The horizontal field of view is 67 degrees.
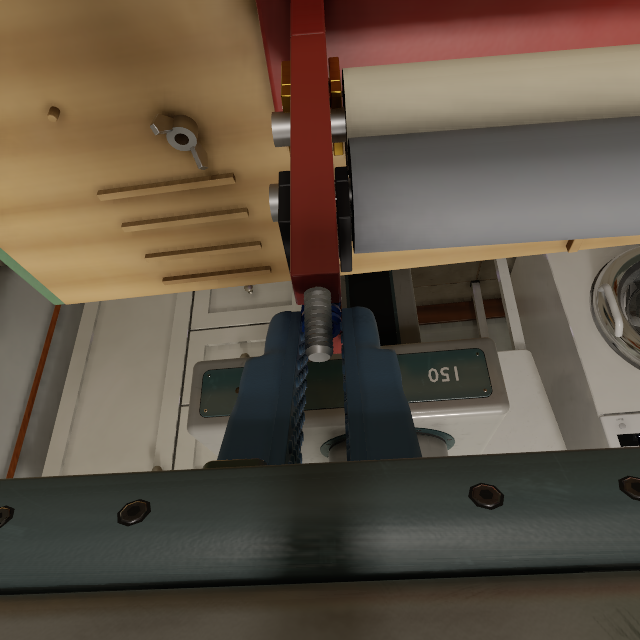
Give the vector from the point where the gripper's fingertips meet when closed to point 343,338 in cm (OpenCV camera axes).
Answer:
(0.6, 0.0, -2.4)

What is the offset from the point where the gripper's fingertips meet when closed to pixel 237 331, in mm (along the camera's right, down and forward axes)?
(-265, 32, 1379)

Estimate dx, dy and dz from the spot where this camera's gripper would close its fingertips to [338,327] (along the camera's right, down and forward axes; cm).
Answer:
(0.5, -0.3, -1.2)

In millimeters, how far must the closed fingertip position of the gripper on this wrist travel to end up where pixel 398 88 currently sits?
98

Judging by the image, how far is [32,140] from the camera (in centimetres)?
30.6

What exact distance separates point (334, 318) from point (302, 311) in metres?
0.012

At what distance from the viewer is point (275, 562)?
61 mm

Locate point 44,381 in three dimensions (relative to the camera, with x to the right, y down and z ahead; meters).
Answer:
(-0.947, 0.211, 1.660)

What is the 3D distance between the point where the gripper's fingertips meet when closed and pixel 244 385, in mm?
49

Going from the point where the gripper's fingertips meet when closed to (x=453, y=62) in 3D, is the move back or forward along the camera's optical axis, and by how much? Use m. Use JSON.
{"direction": "forward", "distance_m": 0.022}

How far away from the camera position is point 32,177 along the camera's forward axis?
33.3 centimetres

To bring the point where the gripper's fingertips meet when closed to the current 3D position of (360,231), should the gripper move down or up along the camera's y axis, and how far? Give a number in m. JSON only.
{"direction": "up", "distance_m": 0.036}

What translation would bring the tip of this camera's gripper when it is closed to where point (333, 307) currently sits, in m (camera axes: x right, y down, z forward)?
(0.003, -0.009, -0.012)

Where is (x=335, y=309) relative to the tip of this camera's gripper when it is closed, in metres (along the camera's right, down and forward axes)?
(0.004, -0.008, -0.012)

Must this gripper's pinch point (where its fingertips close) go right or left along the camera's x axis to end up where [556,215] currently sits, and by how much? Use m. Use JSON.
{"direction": "right", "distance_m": 0.079}

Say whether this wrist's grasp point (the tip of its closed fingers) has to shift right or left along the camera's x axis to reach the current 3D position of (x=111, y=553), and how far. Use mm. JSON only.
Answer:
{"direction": "left", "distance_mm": 29}

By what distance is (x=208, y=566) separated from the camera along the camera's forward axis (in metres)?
0.061

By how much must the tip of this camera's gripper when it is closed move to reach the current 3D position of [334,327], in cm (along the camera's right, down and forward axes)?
(0.3, -0.3, -1.1)
